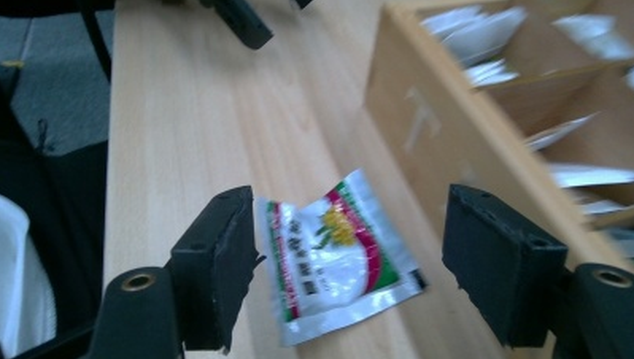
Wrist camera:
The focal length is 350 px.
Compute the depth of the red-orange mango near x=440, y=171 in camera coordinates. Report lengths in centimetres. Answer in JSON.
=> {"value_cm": null}
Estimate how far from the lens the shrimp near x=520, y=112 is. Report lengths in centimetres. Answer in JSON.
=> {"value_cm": null}
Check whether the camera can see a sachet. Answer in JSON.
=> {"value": true}
